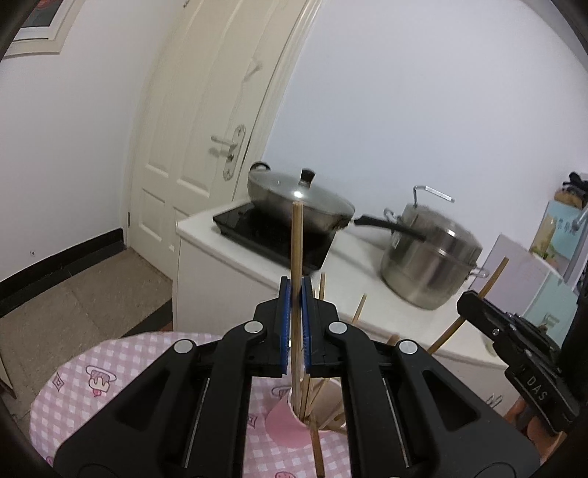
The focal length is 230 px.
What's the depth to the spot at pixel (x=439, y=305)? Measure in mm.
531
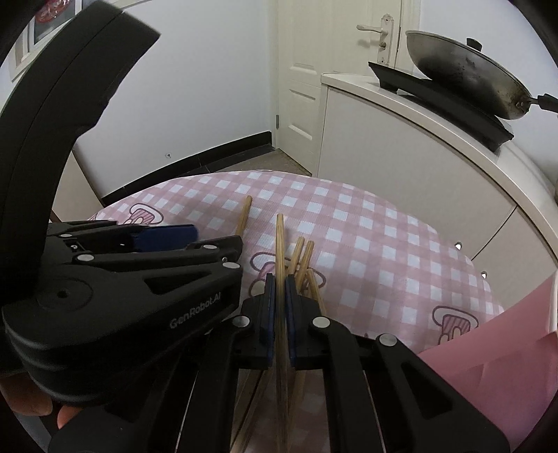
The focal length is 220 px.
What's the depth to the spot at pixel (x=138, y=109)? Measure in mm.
950
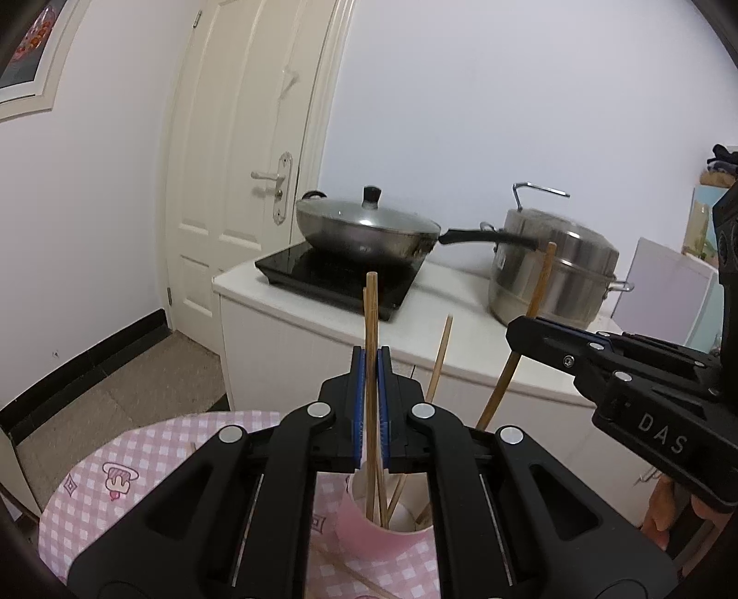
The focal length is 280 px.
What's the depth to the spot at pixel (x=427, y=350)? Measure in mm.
418
